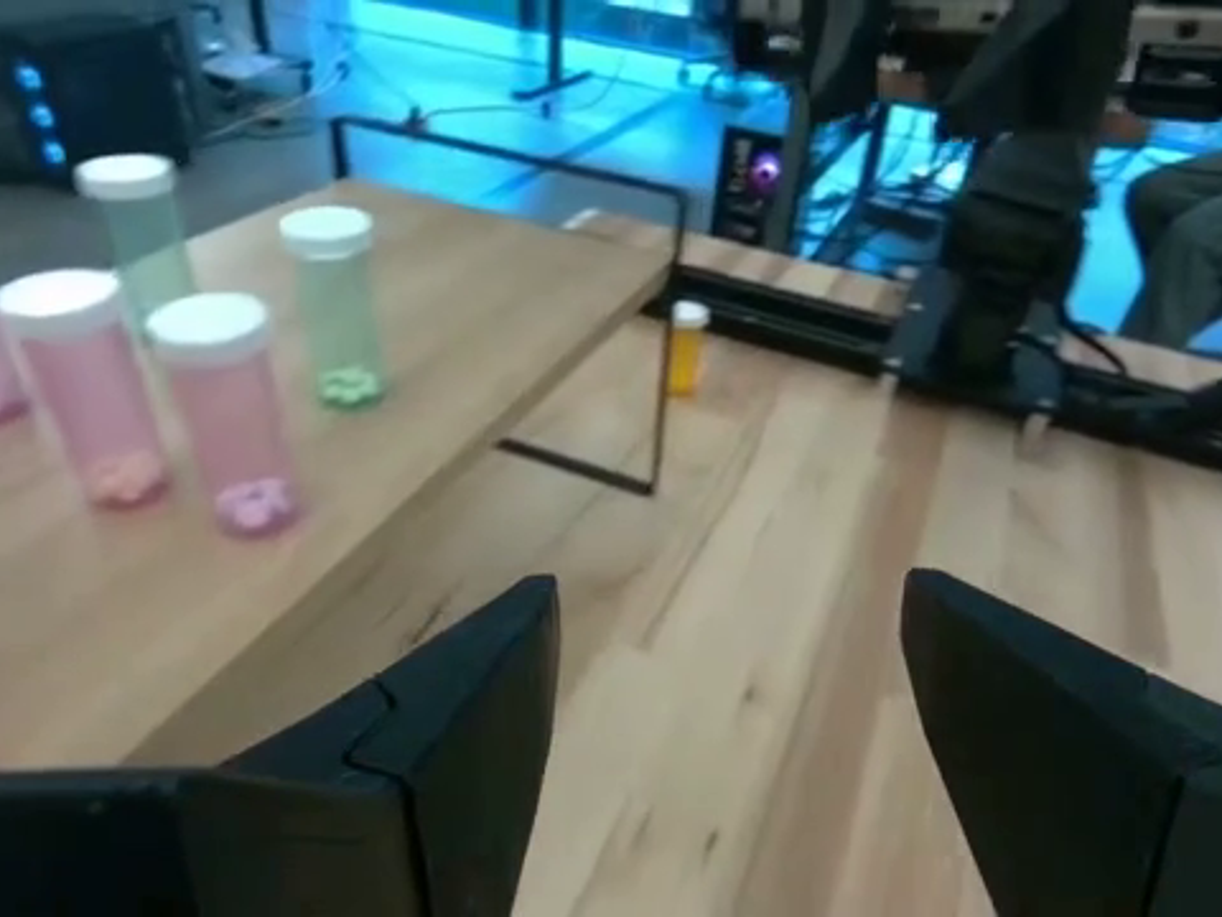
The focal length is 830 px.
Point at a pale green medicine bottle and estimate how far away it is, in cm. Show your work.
Pixel: (327, 233)
Opposite edges: (325, 206), (341, 409)
Apparent size = sqrt((341 - 325)**2 + (409 - 206)**2) = 204 px
True size ~ 6.6 cm
Distance from the camera = focal length * true size / apparent size = 830 * 6.6 / 204 = 26.9 cm
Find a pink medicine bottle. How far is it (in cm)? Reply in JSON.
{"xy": [207, 329], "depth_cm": 19.3}
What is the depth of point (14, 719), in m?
0.17
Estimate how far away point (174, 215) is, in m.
0.28
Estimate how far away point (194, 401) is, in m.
0.20
